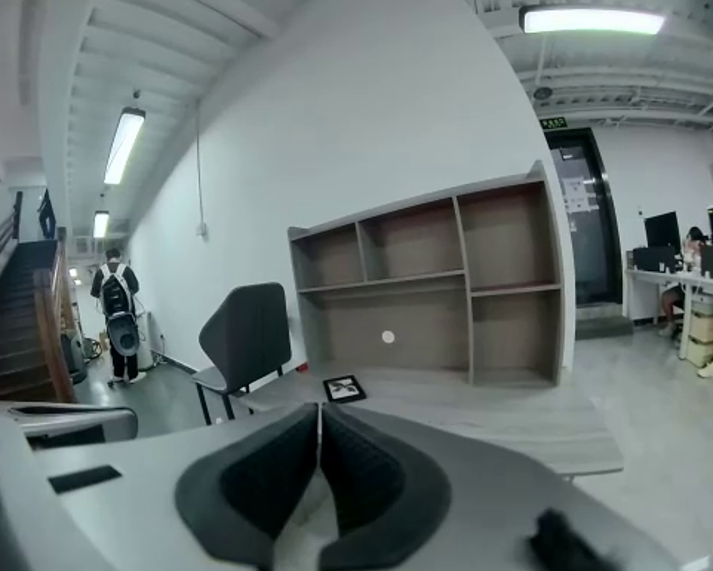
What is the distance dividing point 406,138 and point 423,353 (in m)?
0.800

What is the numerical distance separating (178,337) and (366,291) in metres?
2.295

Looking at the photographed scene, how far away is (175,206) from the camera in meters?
1.702

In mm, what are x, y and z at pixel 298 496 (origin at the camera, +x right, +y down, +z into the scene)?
(-23, 99, 78)

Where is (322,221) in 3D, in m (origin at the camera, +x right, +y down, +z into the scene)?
(-0.146, -0.284, 0.966)

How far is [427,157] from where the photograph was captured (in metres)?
0.744

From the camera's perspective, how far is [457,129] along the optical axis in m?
0.684

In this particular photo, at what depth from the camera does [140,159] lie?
70.23 inches

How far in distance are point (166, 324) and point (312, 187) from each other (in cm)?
251.7

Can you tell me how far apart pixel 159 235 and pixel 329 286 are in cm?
250.8

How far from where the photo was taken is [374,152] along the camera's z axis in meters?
0.826

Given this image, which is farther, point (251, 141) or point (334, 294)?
point (251, 141)

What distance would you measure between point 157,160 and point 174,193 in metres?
0.916

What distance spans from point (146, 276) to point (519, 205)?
3921 millimetres

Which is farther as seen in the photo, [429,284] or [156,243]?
[156,243]

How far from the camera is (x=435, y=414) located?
0.513 meters

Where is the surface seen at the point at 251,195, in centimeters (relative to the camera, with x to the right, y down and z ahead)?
(-59.9, -53.9, 116.6)

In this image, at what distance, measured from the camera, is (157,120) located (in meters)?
1.437

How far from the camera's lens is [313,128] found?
3.082ft

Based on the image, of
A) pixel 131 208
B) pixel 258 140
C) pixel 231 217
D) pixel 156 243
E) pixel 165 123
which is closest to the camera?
pixel 258 140

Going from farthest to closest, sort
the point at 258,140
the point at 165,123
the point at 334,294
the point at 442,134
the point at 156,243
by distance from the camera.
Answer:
the point at 156,243 > the point at 165,123 > the point at 258,140 > the point at 334,294 > the point at 442,134

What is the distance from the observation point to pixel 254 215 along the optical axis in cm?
117.0
